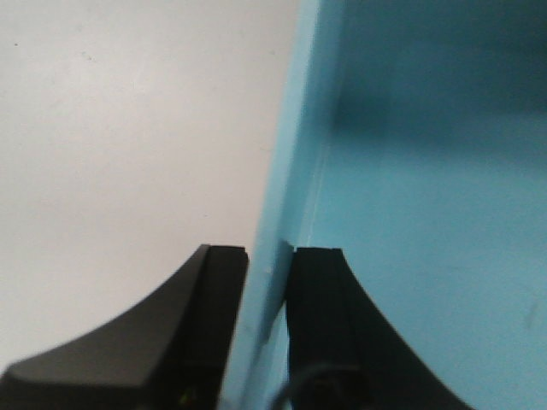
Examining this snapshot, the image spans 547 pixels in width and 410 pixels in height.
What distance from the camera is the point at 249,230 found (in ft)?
0.795

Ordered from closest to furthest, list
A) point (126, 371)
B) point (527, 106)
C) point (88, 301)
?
point (126, 371)
point (527, 106)
point (88, 301)

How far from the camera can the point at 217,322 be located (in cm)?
8.3

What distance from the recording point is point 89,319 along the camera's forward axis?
24.0 cm

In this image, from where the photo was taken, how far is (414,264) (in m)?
0.191

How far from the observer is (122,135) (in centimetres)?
25.0

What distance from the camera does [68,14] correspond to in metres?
0.254

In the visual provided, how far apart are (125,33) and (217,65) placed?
58mm

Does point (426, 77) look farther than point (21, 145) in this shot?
No

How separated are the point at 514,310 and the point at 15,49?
0.301 m

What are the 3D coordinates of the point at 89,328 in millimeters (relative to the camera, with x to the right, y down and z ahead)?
(-98, 80, 240)

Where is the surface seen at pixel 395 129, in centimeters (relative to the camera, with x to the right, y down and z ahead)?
(5.8, -2.5, 18.8)

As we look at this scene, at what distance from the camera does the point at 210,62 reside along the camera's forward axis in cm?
24.8

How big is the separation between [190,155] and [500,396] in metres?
0.194

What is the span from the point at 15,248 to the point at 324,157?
18.4cm

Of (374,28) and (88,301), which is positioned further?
(88,301)

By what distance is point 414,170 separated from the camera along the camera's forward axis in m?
0.186

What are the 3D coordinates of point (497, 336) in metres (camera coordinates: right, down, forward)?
(0.103, 0.066, 0.187)

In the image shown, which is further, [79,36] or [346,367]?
[79,36]

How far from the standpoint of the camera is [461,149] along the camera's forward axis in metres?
0.184

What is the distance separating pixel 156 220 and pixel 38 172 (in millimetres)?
76

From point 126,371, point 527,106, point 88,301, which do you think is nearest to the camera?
point 126,371

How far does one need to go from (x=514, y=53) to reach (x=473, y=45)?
0.019 metres
